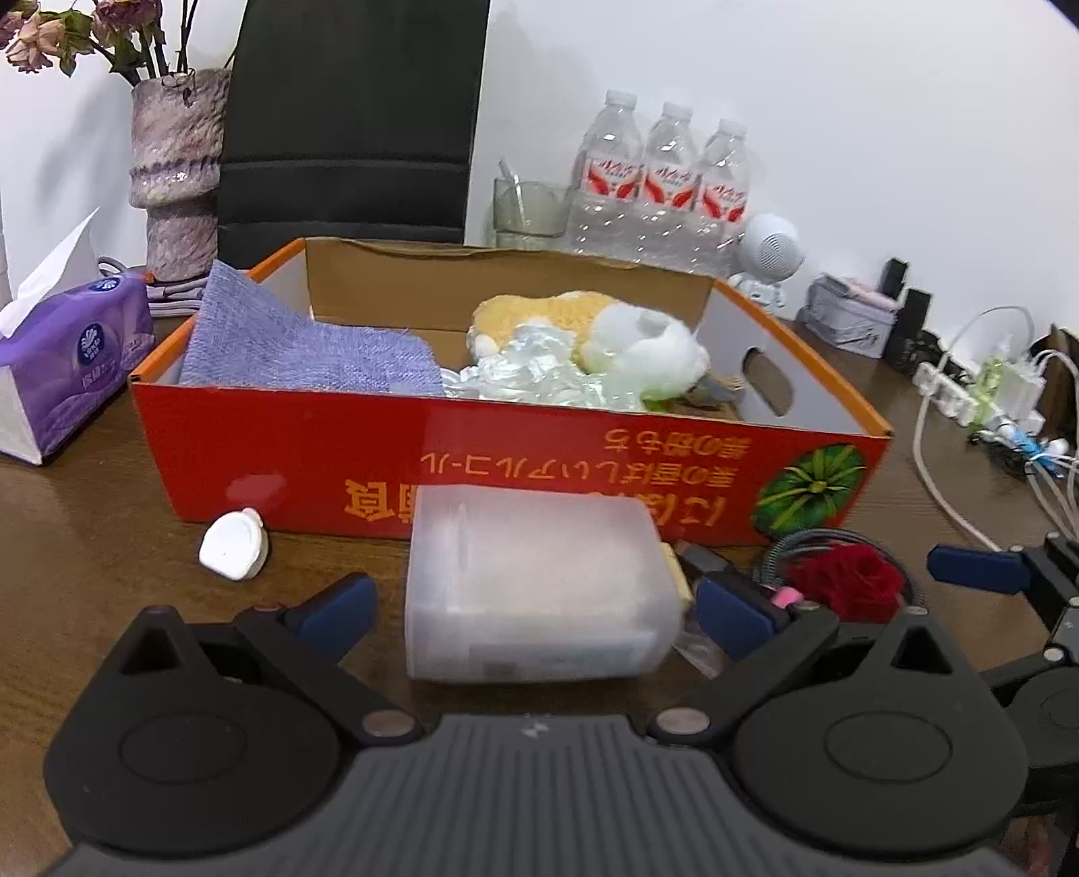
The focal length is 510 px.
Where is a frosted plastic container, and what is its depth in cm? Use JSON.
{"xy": [526, 585], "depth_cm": 14.4}
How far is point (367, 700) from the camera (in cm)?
6.5
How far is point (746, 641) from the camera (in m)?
0.104
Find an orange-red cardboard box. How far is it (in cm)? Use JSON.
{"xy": [320, 461], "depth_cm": 17.0}
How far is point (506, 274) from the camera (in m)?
0.358
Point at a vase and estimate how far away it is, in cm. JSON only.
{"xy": [177, 120], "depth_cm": 32.7}
